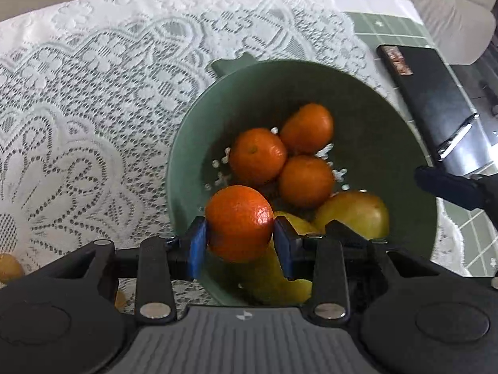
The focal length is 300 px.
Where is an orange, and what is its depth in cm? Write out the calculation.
Position in the image: (238, 215)
Opposite edges: (235, 185), (245, 262)
Apparent size = sqrt((245 - 235)**2 + (262 - 185)**2) = 78 px
Real size ~ 4.0 cm
Depth = focal length * real size / apparent size = 300 * 4.0 / 78 = 15.4 cm
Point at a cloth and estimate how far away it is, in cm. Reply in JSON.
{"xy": [54, 112], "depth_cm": 24.6}
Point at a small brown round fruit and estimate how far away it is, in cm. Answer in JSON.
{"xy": [6, 266], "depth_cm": 16.5}
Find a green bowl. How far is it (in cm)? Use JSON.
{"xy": [376, 147], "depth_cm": 24.2}
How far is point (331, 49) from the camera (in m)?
0.351
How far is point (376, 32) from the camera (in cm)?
39.5
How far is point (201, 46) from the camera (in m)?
0.312
